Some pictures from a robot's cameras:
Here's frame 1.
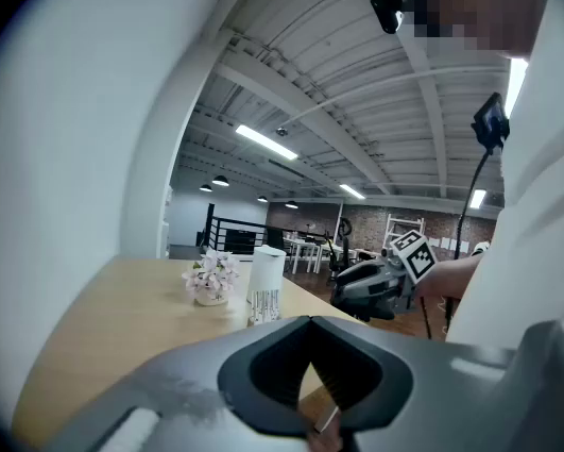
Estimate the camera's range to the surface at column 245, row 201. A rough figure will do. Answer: About 4.9m
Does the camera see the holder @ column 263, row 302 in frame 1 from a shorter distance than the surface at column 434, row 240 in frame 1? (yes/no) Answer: Yes
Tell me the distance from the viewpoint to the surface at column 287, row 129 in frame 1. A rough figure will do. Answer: About 2.9m
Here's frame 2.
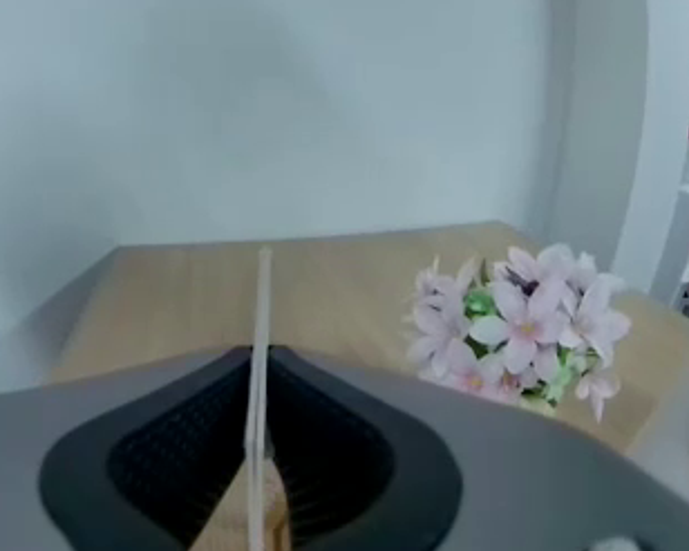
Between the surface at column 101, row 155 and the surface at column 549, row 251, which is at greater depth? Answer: The surface at column 101, row 155
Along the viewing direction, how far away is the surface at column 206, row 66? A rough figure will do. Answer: About 0.5m
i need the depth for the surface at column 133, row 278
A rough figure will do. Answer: About 0.5m
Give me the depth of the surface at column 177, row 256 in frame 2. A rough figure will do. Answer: About 0.6m
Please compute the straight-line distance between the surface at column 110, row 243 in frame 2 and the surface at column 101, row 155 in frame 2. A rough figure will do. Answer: About 0.2m
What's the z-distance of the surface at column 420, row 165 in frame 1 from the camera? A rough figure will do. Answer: About 2.6m
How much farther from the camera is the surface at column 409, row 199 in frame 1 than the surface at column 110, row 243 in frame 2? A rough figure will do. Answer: 3.1m
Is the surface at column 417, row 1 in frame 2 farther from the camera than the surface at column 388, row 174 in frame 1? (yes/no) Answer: No
